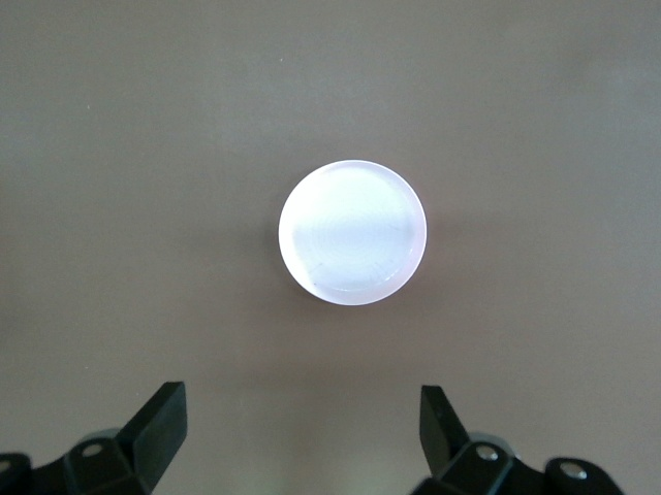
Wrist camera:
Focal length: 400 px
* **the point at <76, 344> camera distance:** 55 cm
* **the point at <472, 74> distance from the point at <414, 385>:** 42 cm
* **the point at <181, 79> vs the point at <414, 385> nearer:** The point at <181, 79>
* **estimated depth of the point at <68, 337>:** 55 cm
